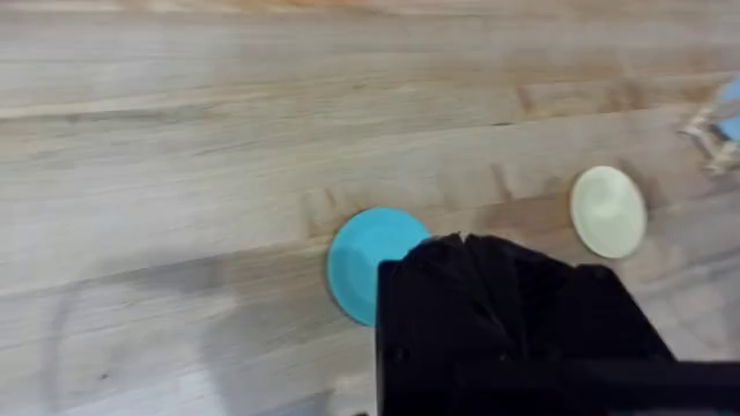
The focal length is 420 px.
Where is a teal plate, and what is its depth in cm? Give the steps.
Position in the image: (382, 232)
Opposite edges: (339, 304), (398, 210)
Apparent span = sqrt((398 - 339)^2 + (304 - 210)^2) = 111 px
Actual span: about 10.9 cm
Depth = focal length * actual span / apparent span = 420 * 10.9 / 111 = 41.2 cm
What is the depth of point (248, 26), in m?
0.411
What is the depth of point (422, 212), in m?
0.439
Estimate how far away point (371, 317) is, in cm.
39.7
